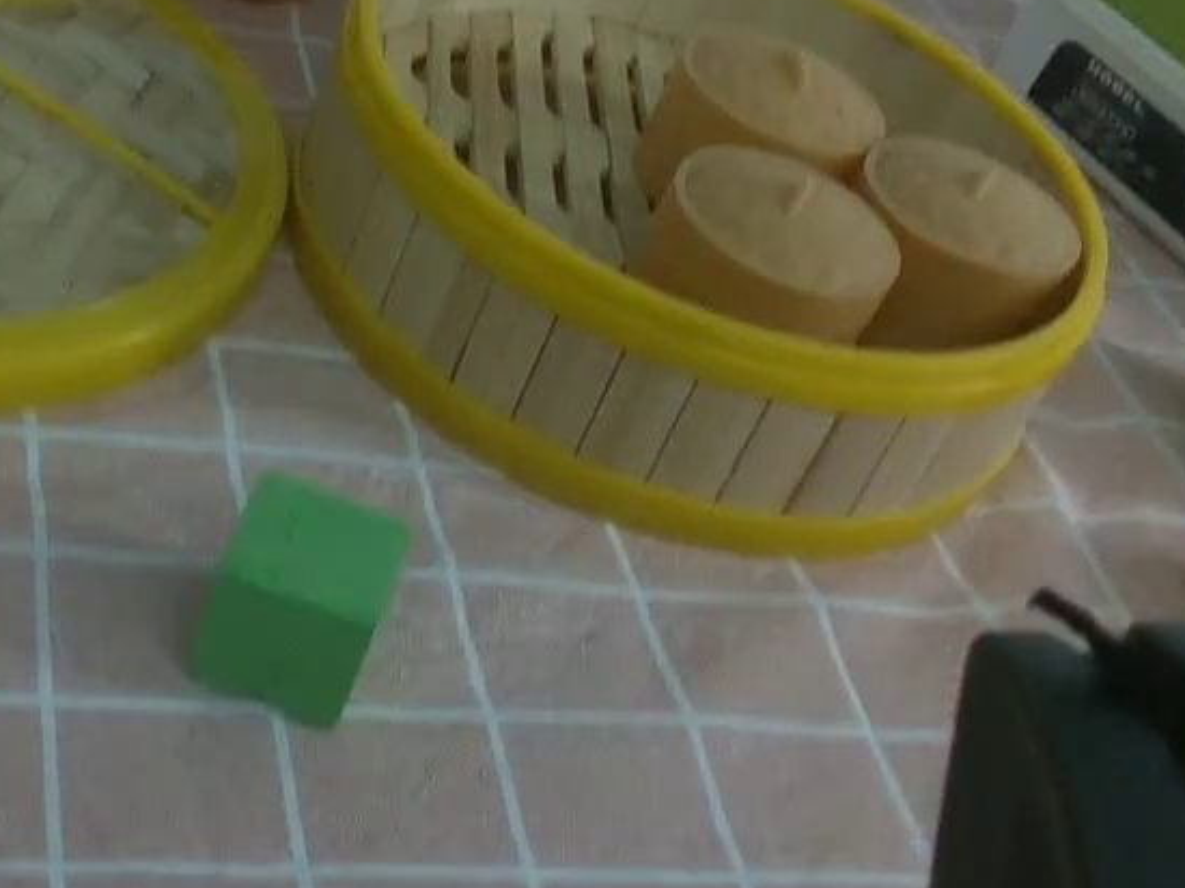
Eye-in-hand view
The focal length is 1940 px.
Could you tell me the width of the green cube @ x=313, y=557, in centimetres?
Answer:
Probably around 3.4 cm.
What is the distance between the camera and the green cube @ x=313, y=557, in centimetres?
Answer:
Around 39.8 cm.
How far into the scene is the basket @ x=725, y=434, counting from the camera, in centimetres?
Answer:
Roughly 46.1 cm from the viewpoint.
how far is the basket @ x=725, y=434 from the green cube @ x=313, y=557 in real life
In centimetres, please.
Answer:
Around 11.8 cm, point to point.
